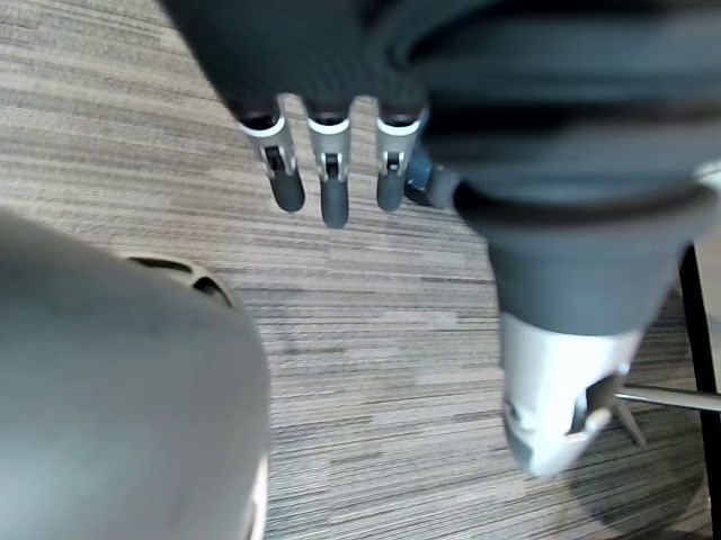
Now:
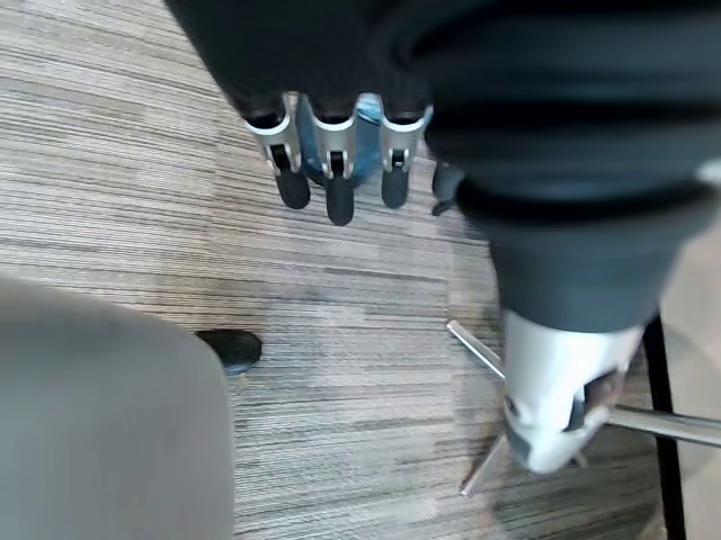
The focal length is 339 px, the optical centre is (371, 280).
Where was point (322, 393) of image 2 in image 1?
[429, 390]
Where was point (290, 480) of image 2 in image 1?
[409, 467]
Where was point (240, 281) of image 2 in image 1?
[357, 294]
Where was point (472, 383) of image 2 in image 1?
hidden
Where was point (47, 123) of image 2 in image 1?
[191, 158]
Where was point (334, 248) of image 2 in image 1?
[427, 259]
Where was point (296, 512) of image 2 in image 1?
[417, 495]
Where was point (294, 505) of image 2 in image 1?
[415, 489]
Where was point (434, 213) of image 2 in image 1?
hidden
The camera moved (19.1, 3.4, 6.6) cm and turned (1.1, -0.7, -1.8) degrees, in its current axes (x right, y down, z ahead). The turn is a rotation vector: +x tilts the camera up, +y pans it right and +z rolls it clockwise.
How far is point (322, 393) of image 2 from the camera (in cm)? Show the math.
Same point in image 1: (429, 390)
Lens distortion: small
With the camera's turn undone = (429, 390) rotated by (-1.1, 0.7, 1.8) degrees = (430, 399)
Shift in x = 430 − 322 = 108 px
Pixels from centre = 430 − 371 = 59 px
Depth = (focal length × move right − pixels from centre × move ahead) / shift = (339 × 19.1 − 59 × 6.6) / 108 = (6474.9 − 389.4) / 108 = 6085.5 / 108 = 56.3 cm
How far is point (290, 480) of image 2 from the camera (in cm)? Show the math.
Same point in image 1: (409, 467)
Lens distortion: small
With the camera's turn undone = (409, 467) rotated by (-1.1, 0.7, 1.8) degrees = (408, 477)
Shift in x = 408 − 290 = 118 px
Pixels from centre = 408 − 371 = 37 px
Depth = (focal length × move right − pixels from centre × move ahead) / shift = (339 × 19.1 − 37 × 6.6) / 118 = (6474.9 − 244.2) / 118 = 6230.7 / 118 = 52.8 cm
